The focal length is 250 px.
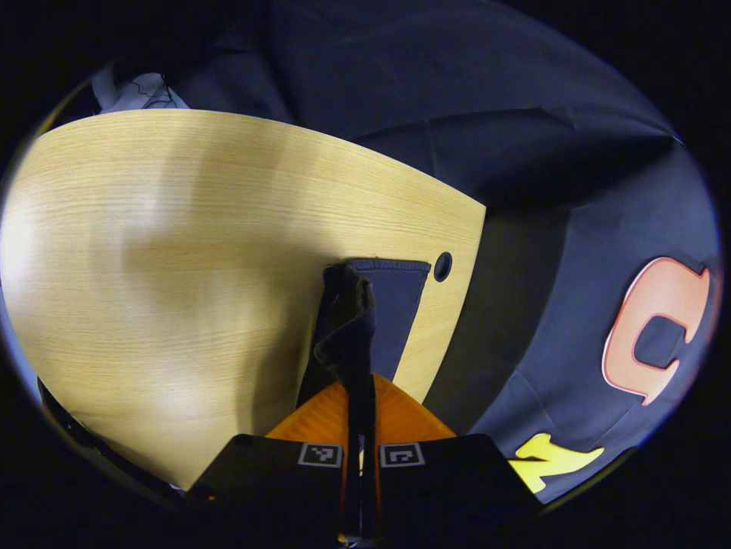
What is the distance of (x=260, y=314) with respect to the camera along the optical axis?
249 millimetres

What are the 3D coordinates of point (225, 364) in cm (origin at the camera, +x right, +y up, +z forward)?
(-16.5, -11.8, 23.5)

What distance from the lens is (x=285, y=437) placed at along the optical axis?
71mm

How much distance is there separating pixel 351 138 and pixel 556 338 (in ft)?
2.455

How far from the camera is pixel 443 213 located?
1.290ft

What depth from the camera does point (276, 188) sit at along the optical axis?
216 millimetres

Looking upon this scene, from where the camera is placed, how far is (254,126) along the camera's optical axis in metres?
0.175

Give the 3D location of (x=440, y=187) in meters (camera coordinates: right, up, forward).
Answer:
(0.125, 0.164, 0.370)

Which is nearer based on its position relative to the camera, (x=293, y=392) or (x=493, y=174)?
(x=293, y=392)

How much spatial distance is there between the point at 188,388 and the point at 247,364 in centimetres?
8.9

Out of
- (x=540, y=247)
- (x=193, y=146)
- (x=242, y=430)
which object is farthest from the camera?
(x=540, y=247)

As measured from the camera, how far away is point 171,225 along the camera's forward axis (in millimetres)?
162

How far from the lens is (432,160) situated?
1.879 ft

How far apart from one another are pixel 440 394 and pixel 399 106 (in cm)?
84.7

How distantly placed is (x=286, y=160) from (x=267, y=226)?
78 mm

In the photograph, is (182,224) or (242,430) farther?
(242,430)

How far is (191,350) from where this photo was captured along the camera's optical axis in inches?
8.05

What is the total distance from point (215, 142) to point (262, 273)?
159mm

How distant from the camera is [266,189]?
0.210 meters

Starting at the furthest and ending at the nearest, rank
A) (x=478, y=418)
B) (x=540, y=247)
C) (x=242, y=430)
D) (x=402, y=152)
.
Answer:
(x=402, y=152) > (x=478, y=418) > (x=540, y=247) > (x=242, y=430)

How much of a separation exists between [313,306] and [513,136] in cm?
55.4

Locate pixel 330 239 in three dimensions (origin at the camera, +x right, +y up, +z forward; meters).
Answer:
(-0.041, 0.046, 0.274)

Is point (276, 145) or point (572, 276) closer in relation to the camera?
point (276, 145)
